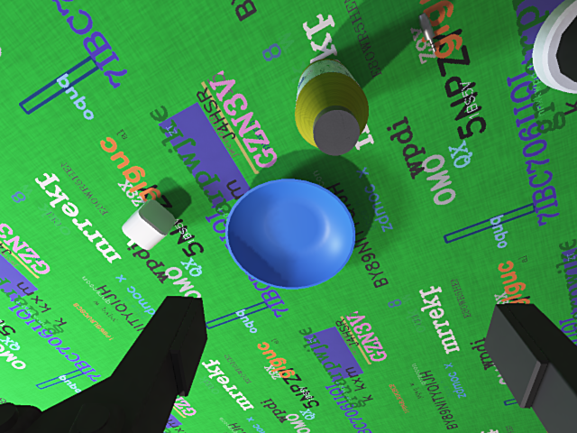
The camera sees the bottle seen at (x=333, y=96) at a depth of 24.8 cm.
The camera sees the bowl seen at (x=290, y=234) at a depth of 46.4 cm.
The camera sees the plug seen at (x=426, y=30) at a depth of 33.9 cm.
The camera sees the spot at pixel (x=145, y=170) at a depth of 43.3 cm.
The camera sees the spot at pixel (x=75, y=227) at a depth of 47.9 cm.
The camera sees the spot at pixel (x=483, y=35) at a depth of 34.7 cm.
